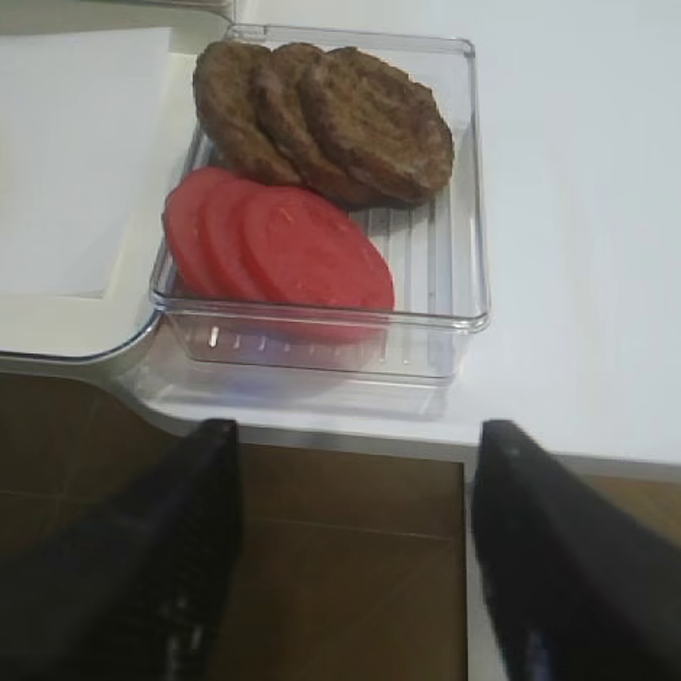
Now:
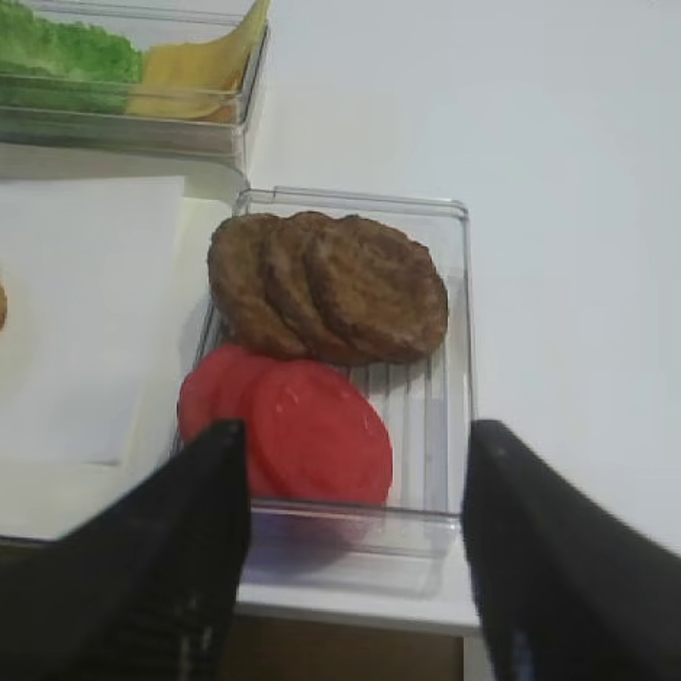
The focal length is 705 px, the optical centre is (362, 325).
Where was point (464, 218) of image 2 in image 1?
[471, 54]
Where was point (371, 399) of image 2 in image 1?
[371, 238]
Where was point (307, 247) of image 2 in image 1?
[301, 75]
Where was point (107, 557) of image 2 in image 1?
on the gripper
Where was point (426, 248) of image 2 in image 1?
[429, 90]
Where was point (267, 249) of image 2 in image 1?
[258, 72]
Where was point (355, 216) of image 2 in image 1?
[353, 48]
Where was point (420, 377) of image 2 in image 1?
[424, 219]
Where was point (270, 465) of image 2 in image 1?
[263, 272]
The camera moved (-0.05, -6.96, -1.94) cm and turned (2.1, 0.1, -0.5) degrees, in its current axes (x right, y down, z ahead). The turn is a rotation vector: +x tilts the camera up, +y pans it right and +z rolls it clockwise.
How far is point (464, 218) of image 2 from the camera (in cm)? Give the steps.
In image 1: (471, 54)
Lens distortion: small
Without the rotation = (471, 54) rotated by (-2.1, -0.1, 0.5) degrees = (471, 84)
Disparity in y = 84 - 218 = -134 px
Pixels from centre = 84 - 325 = -241 px
Depth = (focal length × move down - pixels from centre × move ahead) / disparity = (705 × (-6.96) - (-241) × (-1.94)) / (-134) = (-4906.8 - 467.54) / (-134) = -5374.34 / (-134) = 40.1 cm
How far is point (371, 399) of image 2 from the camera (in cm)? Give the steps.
In image 1: (371, 238)
Lens distortion: small
Without the rotation = (371, 238) rotated by (-2.1, -0.1, 0.5) degrees = (370, 264)
Disparity in y = 264 - 399 = -135 px
Pixels from centre = 264 - 325 = -61 px
Depth = (focal length × move down - pixels from centre × move ahead) / disparity = (705 × (-6.96) - (-61) × (-1.94)) / (-135) = (-4906.8 - 118.34) / (-135) = -5025.14 / (-135) = 37.2 cm
